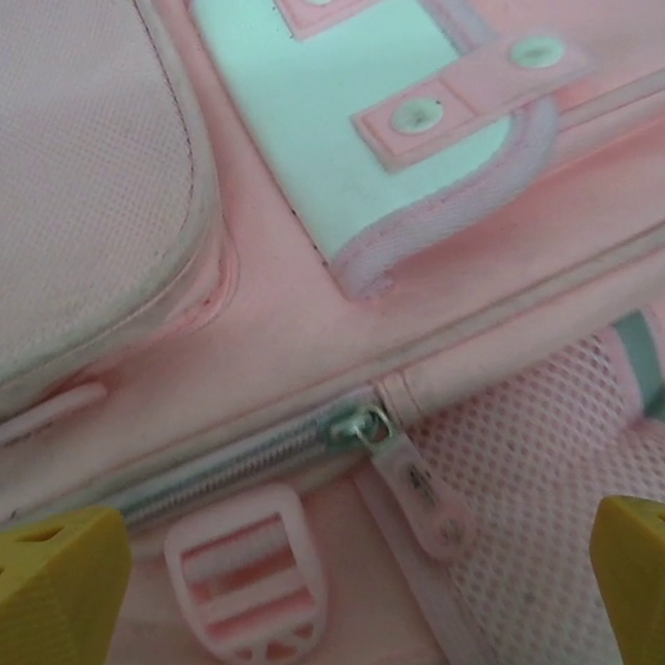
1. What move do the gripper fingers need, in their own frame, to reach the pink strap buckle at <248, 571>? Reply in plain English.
Along the gripper's own axes, the pink strap buckle at <248, 571> is offset from the fingertips by 1.0 inches to the left, 1.3 inches down and 0.7 inches forward.
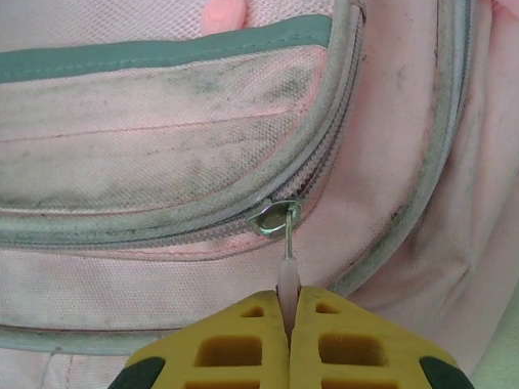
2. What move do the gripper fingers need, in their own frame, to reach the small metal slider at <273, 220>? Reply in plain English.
Along the gripper's own axes, the small metal slider at <273, 220> is offset from the fingertips by 0.2 inches to the left, 0.6 inches up and 0.6 inches forward.
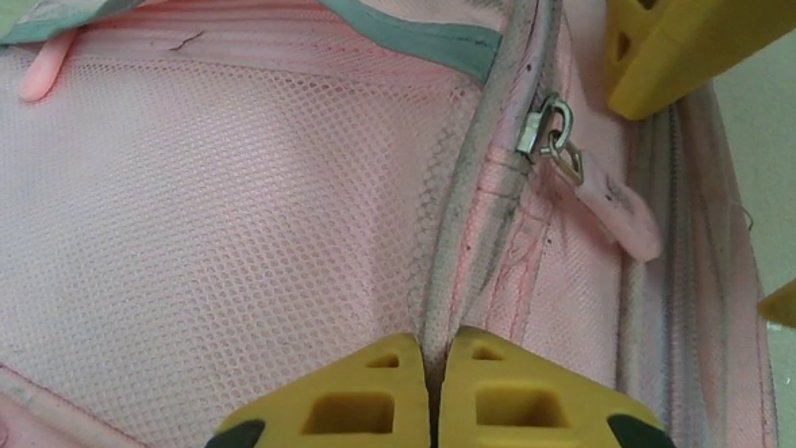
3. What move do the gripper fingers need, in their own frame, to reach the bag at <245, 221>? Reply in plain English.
Along the gripper's own axes, the bag at <245, 221> is offset from the fingertips by 1.8 inches to the left, 0.1 inches up and 1.6 inches forward.
